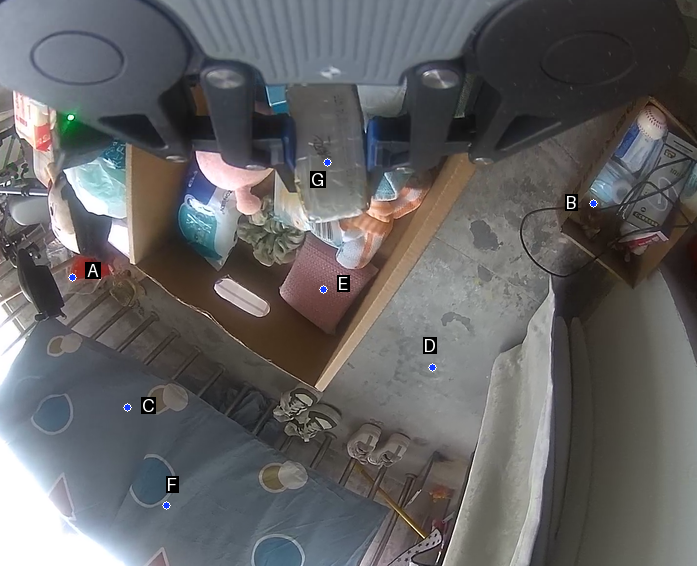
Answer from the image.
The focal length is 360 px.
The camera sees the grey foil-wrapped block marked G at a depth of 4 inches.
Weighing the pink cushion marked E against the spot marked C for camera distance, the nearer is the pink cushion marked E.
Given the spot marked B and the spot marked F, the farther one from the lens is the spot marked F.
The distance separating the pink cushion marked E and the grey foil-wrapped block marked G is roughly 12 inches.
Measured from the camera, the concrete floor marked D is 43 inches away.
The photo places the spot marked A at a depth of 47 inches.
